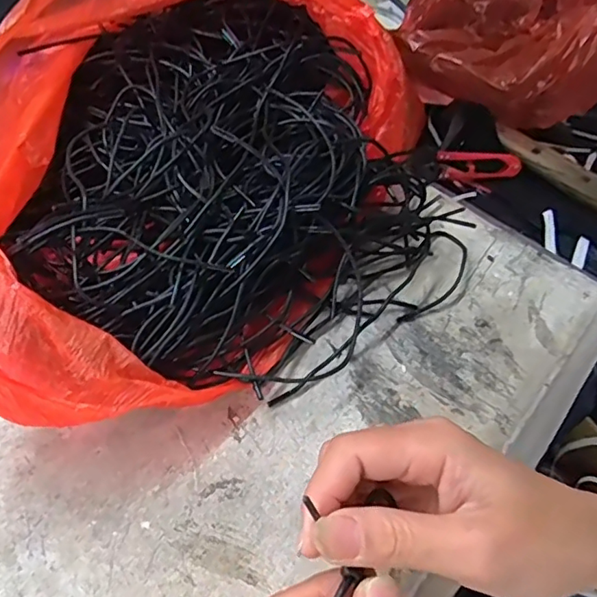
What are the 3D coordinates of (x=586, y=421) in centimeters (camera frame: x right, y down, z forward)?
(21.5, 9.4, 43.6)

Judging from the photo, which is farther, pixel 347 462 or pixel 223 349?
pixel 223 349

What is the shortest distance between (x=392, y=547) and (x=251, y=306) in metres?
0.169

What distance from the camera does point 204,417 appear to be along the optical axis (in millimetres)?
310

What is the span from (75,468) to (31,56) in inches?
11.61

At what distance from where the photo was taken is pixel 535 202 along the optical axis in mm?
460

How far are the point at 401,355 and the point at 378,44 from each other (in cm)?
20.4

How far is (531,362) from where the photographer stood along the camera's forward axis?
356 mm

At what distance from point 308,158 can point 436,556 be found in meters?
0.248

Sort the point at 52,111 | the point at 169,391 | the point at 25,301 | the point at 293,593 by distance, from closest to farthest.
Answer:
the point at 293,593
the point at 25,301
the point at 169,391
the point at 52,111

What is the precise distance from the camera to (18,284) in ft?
0.829

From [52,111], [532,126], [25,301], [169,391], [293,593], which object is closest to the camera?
[293,593]

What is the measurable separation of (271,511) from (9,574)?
13.3cm

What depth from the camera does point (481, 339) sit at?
360 millimetres

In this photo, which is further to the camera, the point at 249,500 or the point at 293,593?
the point at 249,500

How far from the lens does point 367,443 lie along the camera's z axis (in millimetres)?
211

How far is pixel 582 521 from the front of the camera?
0.216m

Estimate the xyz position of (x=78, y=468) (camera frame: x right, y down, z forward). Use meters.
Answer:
(-0.119, 0.092, 0.285)

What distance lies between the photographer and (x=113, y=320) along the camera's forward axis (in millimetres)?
289

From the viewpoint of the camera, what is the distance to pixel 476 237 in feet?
1.337

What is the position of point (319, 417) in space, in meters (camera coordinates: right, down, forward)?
(0.012, 0.069, 0.320)

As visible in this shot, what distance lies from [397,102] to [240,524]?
0.969 feet

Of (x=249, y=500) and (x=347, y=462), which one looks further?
(x=249, y=500)
